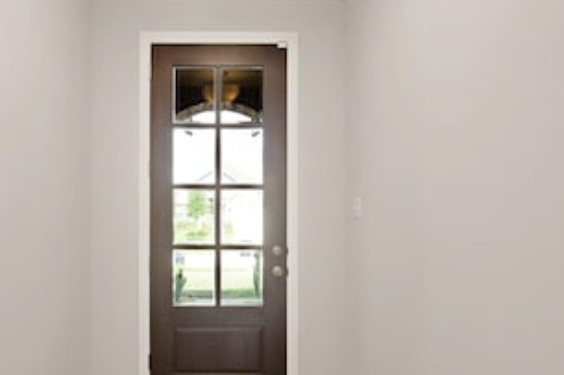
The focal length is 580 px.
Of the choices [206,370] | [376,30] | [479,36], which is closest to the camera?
[479,36]

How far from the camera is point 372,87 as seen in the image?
317 centimetres

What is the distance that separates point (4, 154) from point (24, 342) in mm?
824

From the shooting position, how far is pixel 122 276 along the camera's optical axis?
143 inches

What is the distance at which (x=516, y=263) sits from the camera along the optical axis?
1601mm

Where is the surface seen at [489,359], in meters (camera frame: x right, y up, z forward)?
(0.59, -0.50, 1.74)

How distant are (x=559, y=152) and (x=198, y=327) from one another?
108 inches

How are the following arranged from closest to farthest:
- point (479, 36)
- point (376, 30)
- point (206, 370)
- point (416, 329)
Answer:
point (479, 36) < point (416, 329) < point (376, 30) < point (206, 370)

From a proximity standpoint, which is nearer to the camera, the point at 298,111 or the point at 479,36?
the point at 479,36

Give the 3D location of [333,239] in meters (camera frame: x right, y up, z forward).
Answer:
(0.32, -0.34, 3.79)

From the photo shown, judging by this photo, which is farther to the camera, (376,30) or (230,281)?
(230,281)

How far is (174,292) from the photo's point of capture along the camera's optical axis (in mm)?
3689

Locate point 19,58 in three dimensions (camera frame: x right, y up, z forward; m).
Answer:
(-1.10, 0.54, 2.38)

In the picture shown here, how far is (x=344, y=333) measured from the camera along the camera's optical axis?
373cm

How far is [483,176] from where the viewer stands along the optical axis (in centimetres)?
183

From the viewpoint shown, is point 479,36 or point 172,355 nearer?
point 479,36

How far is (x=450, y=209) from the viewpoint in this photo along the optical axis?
6.82ft

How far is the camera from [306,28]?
3.86 meters

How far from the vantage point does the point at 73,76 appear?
127 inches

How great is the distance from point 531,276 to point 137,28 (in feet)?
9.75

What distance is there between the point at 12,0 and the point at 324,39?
2.08 metres

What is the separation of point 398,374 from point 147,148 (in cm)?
205

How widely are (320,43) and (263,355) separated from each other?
2.04 m
